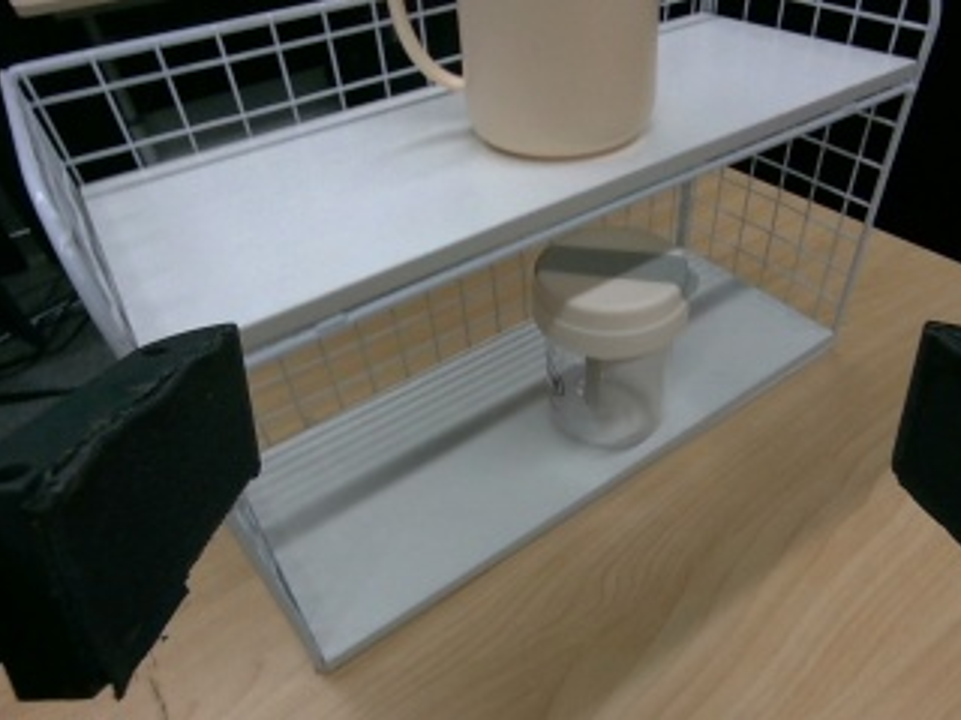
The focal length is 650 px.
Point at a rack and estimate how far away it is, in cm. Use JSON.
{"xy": [274, 193], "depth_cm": 27.1}
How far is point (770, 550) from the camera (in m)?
0.357
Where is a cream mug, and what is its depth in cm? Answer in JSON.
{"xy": [557, 82], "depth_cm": 24.9}
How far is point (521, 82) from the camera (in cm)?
25.2
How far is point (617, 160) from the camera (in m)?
0.269
